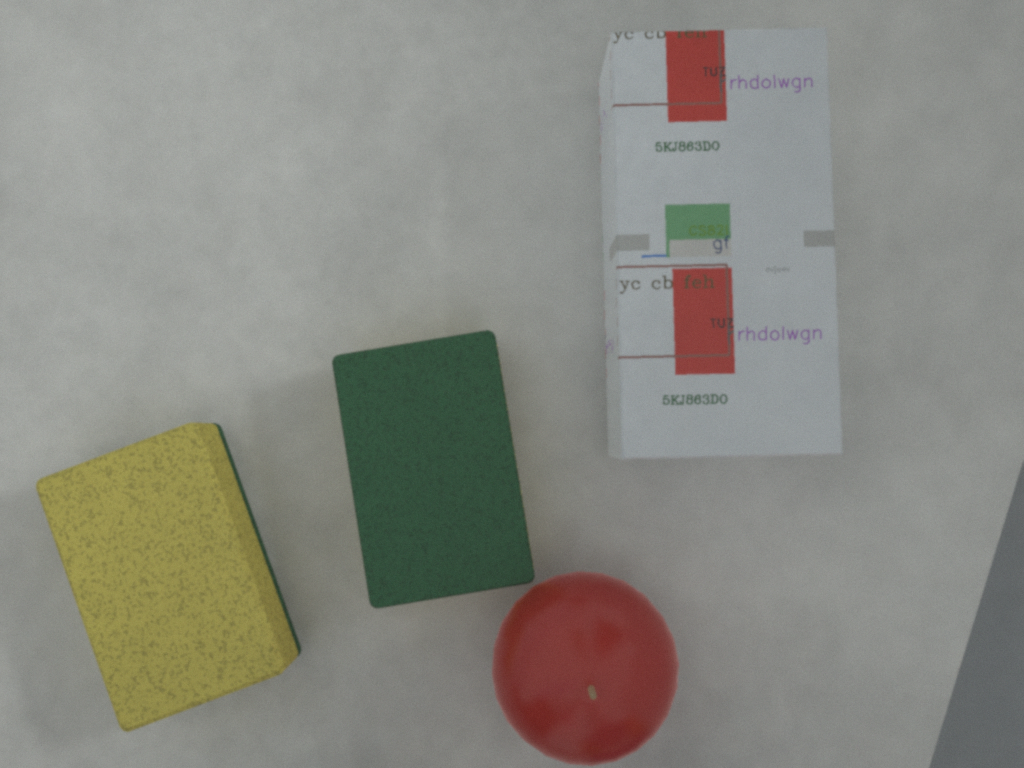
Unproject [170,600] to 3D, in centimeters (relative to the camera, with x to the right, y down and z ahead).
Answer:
(-14.0, 8.9, 40.4)

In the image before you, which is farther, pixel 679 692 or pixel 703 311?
pixel 679 692

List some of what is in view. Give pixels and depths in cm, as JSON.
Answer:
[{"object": "box", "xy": [719, 245], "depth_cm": 38.6}]

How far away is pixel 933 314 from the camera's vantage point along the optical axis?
17.47 inches

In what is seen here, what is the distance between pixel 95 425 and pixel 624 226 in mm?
252

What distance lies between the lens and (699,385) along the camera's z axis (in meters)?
0.383

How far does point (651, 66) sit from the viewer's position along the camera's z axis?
38.9 cm

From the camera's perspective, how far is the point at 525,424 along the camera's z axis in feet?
1.450

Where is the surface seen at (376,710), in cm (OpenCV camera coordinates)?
(-6.0, 14.5, 43.6)

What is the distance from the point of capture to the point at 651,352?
1.260 ft

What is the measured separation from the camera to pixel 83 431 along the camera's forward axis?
44.3cm

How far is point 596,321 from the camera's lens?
0.444 meters

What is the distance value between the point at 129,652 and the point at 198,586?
3.9 centimetres

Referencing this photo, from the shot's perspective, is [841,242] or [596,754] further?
[841,242]

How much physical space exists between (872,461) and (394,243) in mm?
237

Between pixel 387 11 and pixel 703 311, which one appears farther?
pixel 387 11

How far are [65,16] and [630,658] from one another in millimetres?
379

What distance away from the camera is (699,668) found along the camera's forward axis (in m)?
0.437
